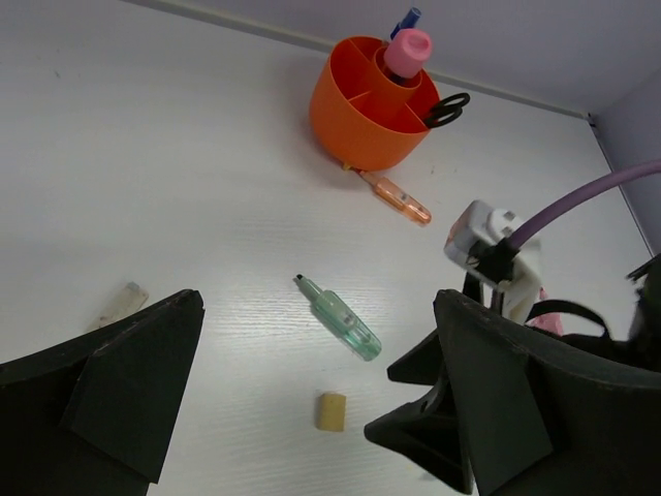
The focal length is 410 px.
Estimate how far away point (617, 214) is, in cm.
72.8
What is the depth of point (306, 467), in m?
0.353
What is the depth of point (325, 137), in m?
0.474
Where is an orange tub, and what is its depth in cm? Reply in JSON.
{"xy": [356, 128], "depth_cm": 43.8}
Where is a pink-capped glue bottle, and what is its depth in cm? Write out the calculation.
Position in the image: (405, 52)
Endpoints: (392, 41), (424, 63)
Size in pixels = √((424 - 392)² + (63 - 41)²) = 39 px
Actual size ≈ 4.1 cm
Depth = focal length × actual size / size in pixels = 410 × 4.1 / 39 = 43.1 cm
